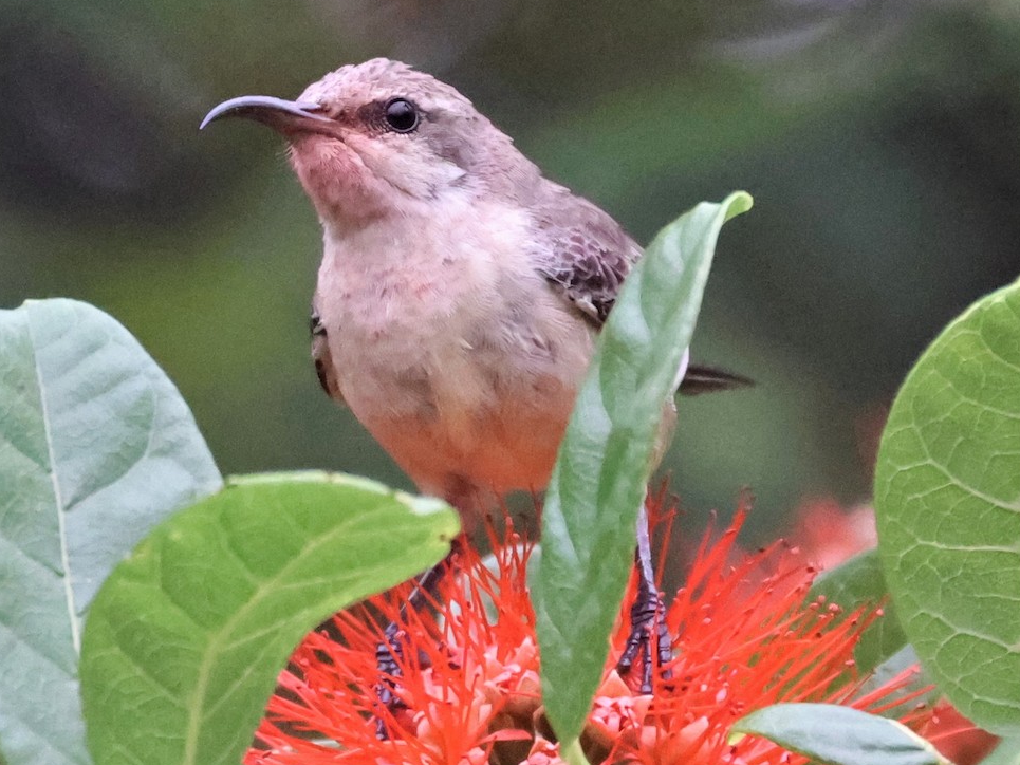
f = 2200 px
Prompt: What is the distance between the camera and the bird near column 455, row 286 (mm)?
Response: 287 millimetres

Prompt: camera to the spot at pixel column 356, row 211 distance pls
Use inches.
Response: 11.7 inches

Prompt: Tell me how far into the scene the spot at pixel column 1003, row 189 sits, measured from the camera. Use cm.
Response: 42.8 centimetres

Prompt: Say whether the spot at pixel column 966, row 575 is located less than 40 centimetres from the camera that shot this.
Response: yes

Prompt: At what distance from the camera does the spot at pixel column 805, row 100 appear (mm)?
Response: 416 millimetres

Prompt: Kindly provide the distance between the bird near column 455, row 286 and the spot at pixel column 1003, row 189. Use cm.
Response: 17.5 centimetres

